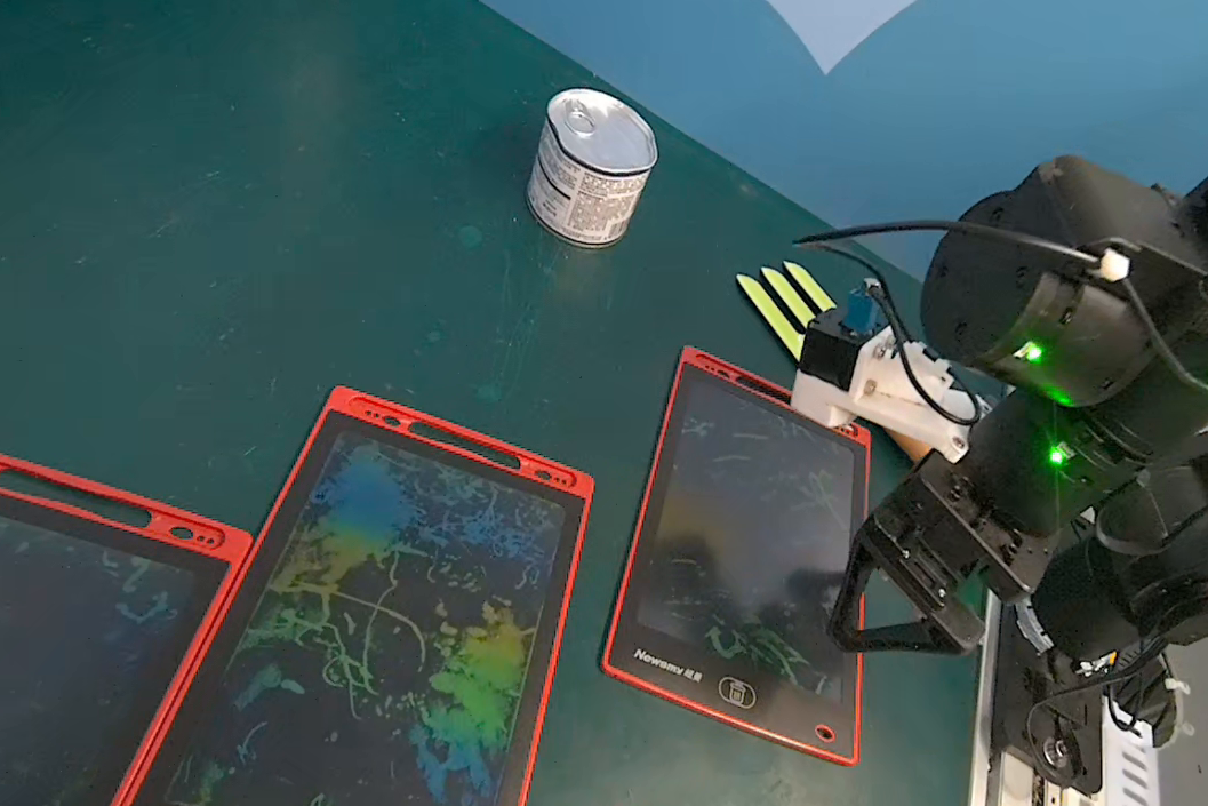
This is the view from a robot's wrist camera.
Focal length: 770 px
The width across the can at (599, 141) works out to 2.8 inches.
